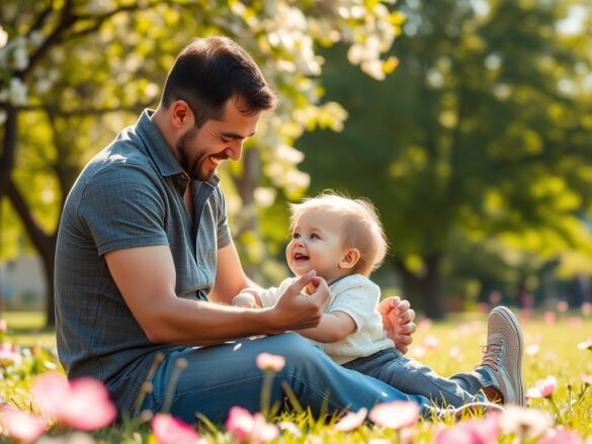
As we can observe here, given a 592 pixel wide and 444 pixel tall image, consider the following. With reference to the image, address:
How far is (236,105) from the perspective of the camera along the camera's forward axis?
376 centimetres

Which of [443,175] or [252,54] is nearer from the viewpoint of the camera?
[252,54]

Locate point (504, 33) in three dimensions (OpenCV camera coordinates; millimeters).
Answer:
(5749, -5194, 28439)

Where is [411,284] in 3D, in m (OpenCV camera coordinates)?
(3.57, 1.94, 31.85)

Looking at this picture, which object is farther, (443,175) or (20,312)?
(20,312)

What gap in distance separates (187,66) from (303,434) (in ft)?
4.93

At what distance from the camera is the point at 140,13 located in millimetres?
12895

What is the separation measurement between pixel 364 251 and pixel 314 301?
99 cm

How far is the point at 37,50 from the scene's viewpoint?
11.0 m

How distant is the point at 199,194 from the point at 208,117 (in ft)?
1.11

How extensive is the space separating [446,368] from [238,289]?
7.24ft

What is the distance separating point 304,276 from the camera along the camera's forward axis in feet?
11.3

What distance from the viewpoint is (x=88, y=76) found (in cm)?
1487

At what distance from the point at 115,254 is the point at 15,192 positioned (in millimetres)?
11750

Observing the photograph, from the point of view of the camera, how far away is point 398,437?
246 centimetres

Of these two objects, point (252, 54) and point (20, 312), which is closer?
point (252, 54)

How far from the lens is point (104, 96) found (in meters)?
14.8

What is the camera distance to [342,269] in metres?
4.29

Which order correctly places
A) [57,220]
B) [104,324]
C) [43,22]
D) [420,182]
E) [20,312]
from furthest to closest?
[20,312], [420,182], [57,220], [43,22], [104,324]

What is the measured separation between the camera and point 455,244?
1299 inches

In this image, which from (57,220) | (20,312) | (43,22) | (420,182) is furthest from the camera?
(20,312)

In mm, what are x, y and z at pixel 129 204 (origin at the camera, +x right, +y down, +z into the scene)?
(-568, -59, 3472)

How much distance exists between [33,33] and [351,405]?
7.34 m
